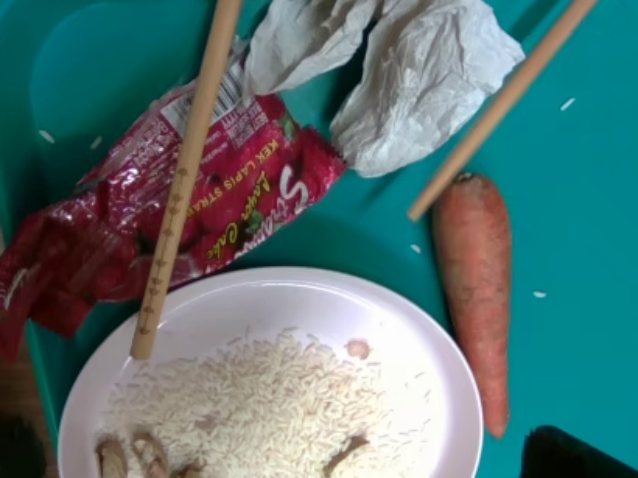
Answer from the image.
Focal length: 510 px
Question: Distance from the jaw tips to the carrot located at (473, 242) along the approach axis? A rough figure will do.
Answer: 0.11m along the approach axis.

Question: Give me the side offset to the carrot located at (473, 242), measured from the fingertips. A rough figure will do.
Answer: 0.07m to the right, roughly.

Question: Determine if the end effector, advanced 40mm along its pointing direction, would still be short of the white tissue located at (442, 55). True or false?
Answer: True.

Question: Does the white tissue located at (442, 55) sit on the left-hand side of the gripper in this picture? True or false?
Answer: False.

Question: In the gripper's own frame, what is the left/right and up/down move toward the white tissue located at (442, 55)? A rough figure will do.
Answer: Go 0.04m to the right and 0.06m up.

